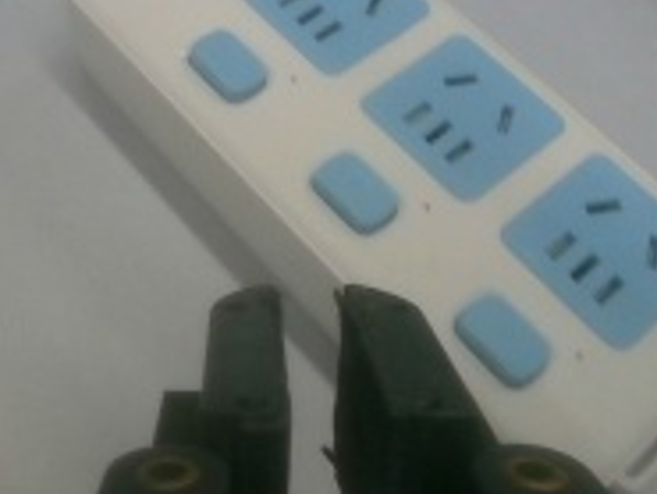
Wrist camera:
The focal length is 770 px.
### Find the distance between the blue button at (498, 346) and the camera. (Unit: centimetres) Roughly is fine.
15 cm

